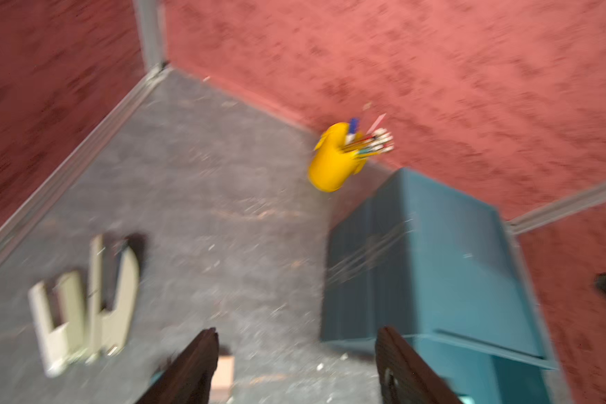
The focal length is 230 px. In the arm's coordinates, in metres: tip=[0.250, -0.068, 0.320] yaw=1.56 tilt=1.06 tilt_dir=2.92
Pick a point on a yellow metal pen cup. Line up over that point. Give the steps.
Yellow metal pen cup: pixel (335, 163)
Where the gripper would land: (221, 353)
Gap right in the image ~ 0.171 m
Gap up in the image ~ 0.320 m
Image right, in the arm's axes = (cos(yaw), sin(yaw)) = (cos(1.56), sin(1.56)) = (0.011, 1.000)
Image up, in the arm's axes = (-sin(yaw), cos(yaw)) = (-1.000, 0.011)
Move = gap right * image right + gap up * image up = 0.171 * (0.011, 1.000) + 0.320 * (-1.000, 0.011) = (-0.318, 0.175) m
Goal = tip + move = (0.250, -0.068) + (-0.318, 0.175) = (-0.068, 0.107) m
Distance to move = sqrt((-0.318)**2 + 0.175**2) = 0.363 m
Already lined up (within 0.02 m)? 0.363 >= 0.02, so no
